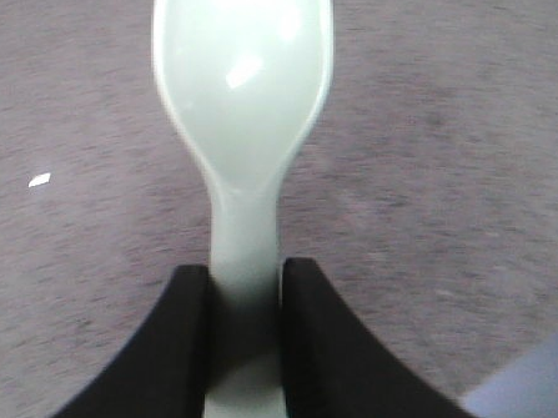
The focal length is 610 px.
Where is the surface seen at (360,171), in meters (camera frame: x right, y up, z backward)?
(0.054, 0.025, -0.416)

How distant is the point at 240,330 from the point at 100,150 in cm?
32.4

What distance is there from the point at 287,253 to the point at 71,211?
142 mm

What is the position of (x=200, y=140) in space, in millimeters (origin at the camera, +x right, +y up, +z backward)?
(-14, 12, -110)

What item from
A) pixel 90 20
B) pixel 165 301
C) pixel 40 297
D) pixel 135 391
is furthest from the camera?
pixel 90 20

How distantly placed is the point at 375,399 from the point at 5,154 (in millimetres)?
386

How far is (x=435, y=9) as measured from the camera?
1.499 ft

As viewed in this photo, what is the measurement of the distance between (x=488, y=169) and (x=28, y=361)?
315 millimetres

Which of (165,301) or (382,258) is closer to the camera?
(165,301)

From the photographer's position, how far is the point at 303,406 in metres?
0.095

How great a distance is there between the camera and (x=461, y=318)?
1.293 ft

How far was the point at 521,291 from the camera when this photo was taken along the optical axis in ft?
1.319

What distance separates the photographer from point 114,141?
1.353 ft

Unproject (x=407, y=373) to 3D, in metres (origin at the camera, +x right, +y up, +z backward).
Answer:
(0.016, -0.021, -0.083)

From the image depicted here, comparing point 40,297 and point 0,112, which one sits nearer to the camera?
point 40,297

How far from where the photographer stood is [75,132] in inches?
16.24

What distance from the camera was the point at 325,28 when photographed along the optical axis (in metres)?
0.110

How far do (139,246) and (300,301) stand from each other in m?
0.306

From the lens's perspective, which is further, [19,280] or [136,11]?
[136,11]

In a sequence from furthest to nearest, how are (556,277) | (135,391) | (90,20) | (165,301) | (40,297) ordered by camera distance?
1. (90,20)
2. (556,277)
3. (40,297)
4. (165,301)
5. (135,391)

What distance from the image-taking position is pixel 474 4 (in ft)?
1.517

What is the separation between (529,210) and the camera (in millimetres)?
418
